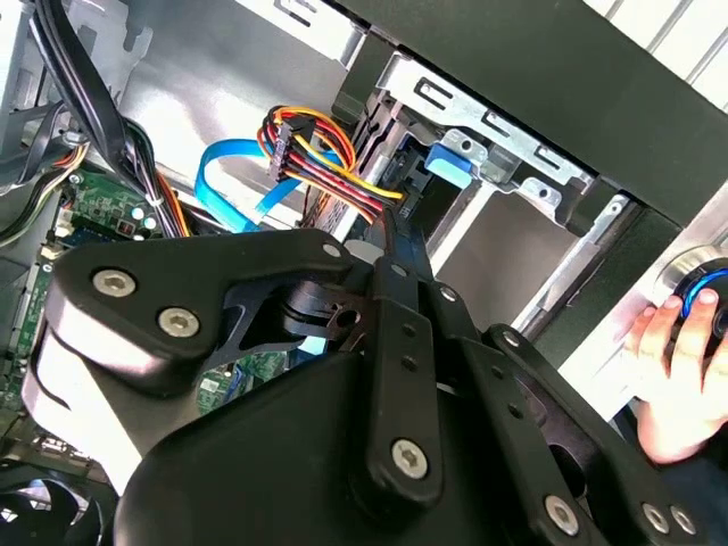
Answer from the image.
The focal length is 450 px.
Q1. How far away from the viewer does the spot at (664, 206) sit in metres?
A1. 0.154

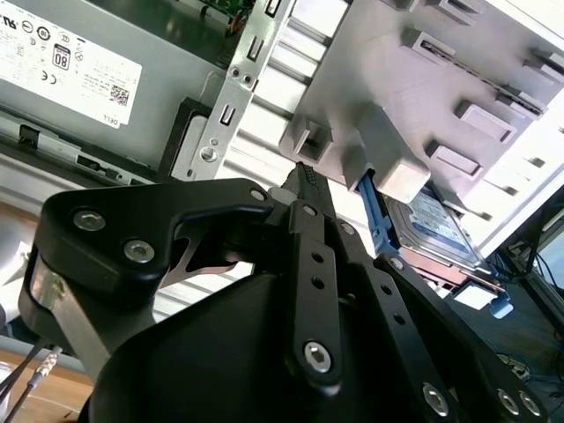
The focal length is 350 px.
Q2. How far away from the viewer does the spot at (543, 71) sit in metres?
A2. 0.303

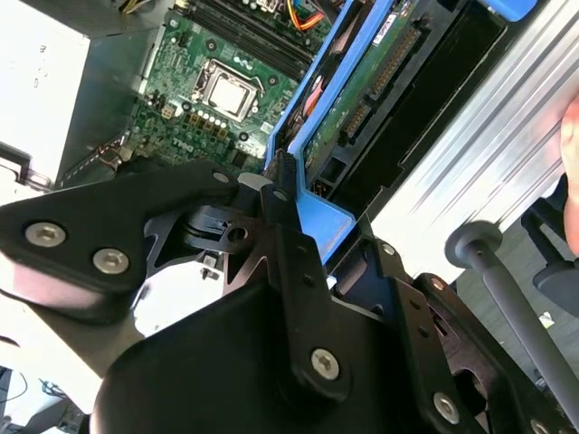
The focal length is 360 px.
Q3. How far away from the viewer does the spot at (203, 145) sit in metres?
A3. 0.432

